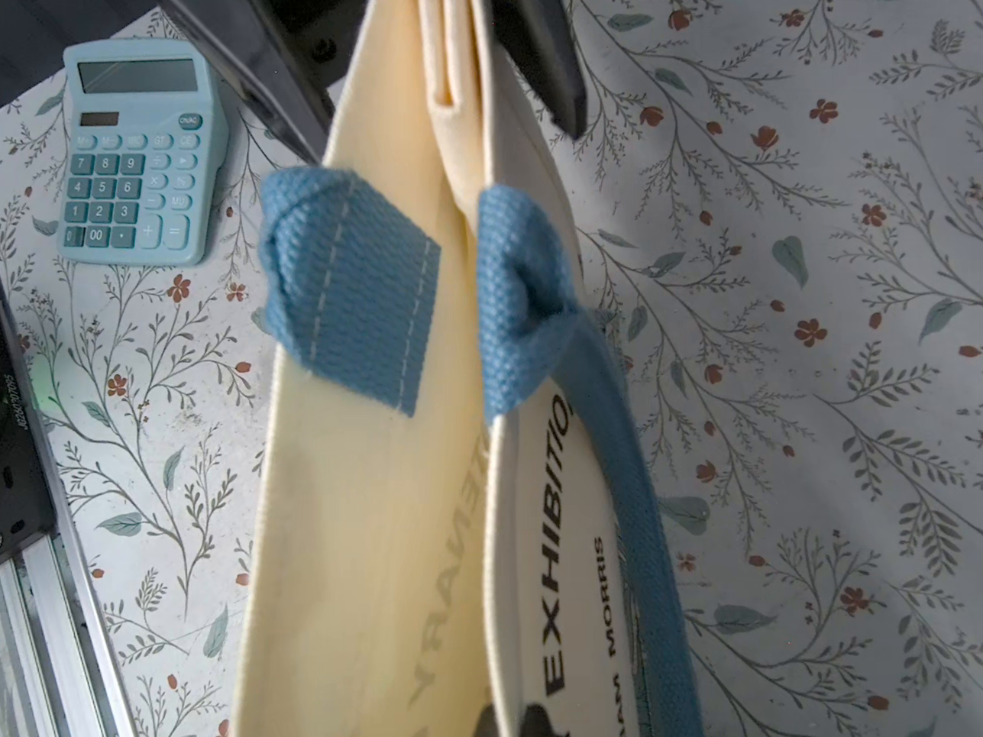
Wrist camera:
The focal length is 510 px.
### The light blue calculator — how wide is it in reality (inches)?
4.7

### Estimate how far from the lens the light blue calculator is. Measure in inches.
14.6

